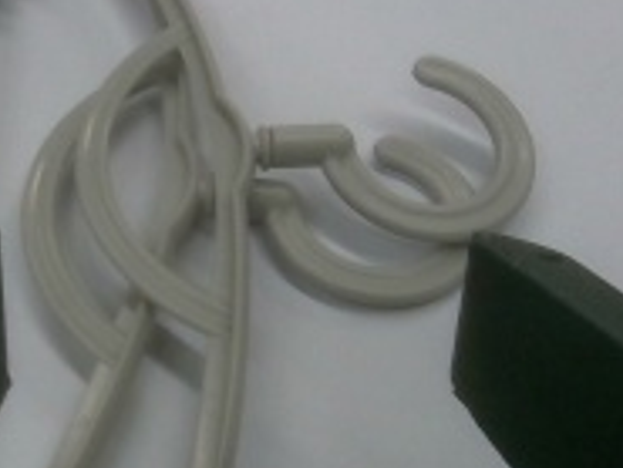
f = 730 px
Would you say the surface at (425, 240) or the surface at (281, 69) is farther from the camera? The surface at (281, 69).
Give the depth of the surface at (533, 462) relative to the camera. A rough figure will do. 4 inches.
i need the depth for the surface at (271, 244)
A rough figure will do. 9 inches.
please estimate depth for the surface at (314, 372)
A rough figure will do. 8 inches.
